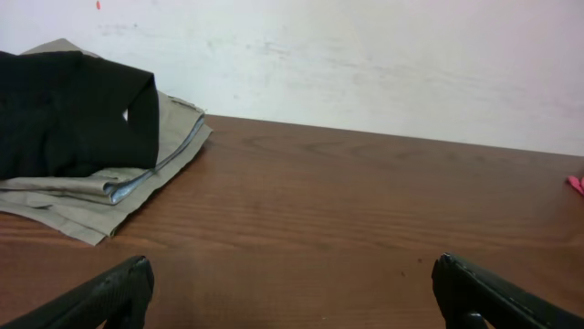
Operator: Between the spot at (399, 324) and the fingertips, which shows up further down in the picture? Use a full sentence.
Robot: In the picture, the spot at (399, 324) appears further down.
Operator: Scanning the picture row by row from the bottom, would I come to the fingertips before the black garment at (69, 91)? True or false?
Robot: True.
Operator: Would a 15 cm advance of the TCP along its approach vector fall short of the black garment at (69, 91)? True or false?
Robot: true
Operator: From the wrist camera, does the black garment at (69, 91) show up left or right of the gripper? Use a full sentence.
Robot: With respect to the fingers, the black garment at (69, 91) is located on the left.
